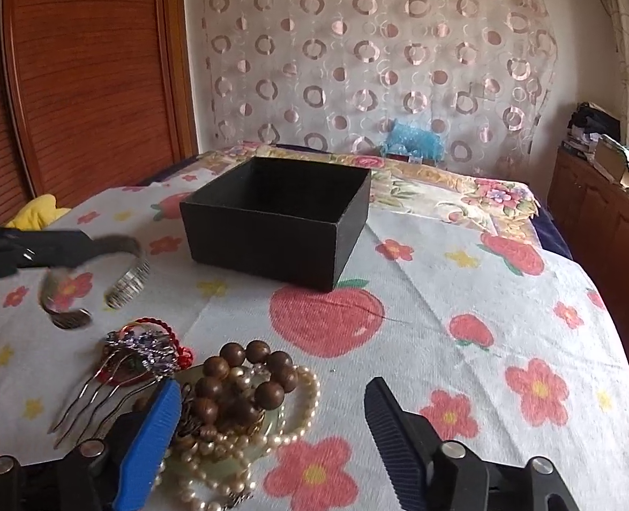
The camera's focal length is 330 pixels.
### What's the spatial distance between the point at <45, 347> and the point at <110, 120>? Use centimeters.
104.9

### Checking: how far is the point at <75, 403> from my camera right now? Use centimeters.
14.6

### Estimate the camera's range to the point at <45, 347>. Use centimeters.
18.0

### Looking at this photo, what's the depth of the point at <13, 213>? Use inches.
25.2

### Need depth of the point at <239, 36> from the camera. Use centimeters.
181.5

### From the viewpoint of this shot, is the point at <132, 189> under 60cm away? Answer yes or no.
yes

